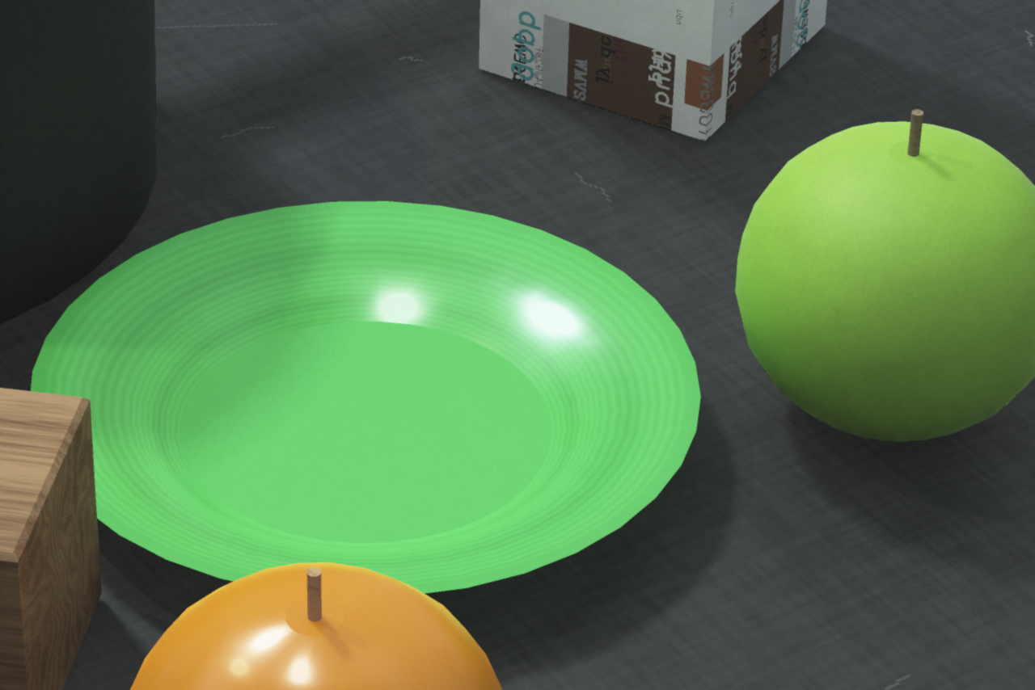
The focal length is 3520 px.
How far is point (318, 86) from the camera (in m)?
0.884
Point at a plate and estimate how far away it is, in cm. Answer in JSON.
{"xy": [373, 393], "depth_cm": 77.2}
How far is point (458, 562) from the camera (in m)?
0.710
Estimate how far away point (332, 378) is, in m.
0.776
